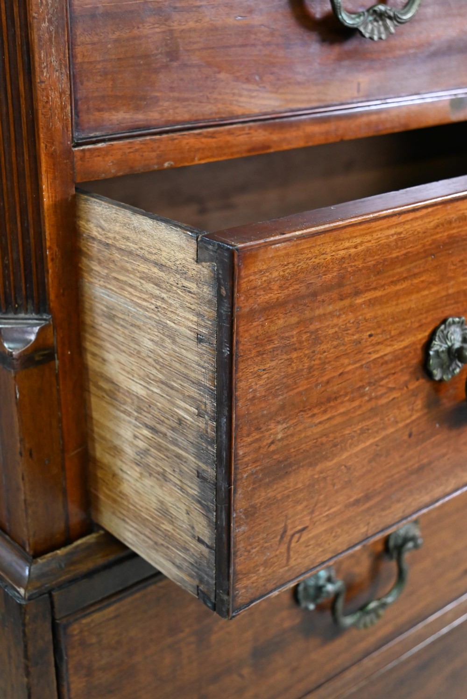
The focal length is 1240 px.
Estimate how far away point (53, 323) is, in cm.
62.3
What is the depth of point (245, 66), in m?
0.641
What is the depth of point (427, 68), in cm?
72.6
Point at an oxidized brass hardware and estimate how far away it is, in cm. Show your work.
Position in the image: (338, 588)
Endpoints: (307, 609), (422, 541)
Apparent span = √((422 - 307)² + (609 - 541)²) = 134 px
Real span ≈ 8.5 cm
Distance from the camera = focal length × real span / apparent span = 1240 × 8.5 / 134 = 78.7 cm
